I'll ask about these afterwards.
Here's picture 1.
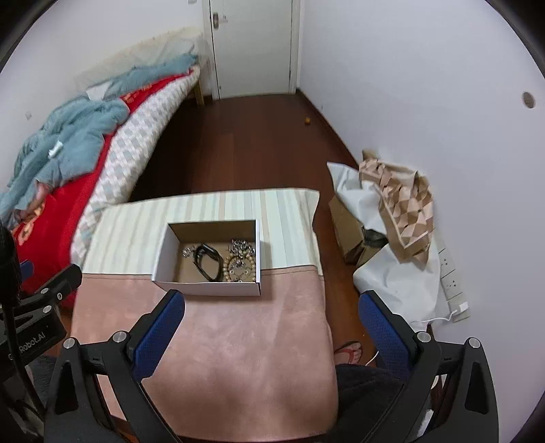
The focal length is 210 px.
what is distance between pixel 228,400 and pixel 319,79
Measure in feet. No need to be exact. 6
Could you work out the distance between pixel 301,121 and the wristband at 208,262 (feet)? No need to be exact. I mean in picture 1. 5
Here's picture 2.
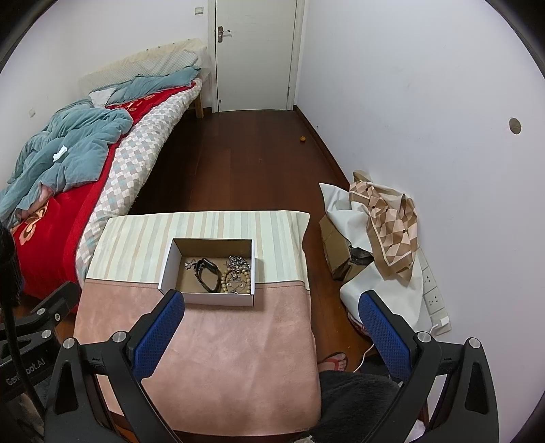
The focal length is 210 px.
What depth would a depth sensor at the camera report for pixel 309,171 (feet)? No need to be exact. 5
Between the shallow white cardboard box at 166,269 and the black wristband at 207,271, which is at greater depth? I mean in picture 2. black wristband
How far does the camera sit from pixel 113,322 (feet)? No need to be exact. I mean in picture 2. 1
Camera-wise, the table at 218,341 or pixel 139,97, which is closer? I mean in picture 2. table at 218,341
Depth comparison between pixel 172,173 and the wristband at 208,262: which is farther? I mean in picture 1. pixel 172,173
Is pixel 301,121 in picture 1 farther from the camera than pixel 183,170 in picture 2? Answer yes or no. yes
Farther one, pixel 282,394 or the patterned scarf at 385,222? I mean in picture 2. patterned scarf at 385,222
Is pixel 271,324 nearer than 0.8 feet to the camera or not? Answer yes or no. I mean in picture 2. no
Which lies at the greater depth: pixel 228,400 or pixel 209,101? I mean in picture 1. pixel 209,101
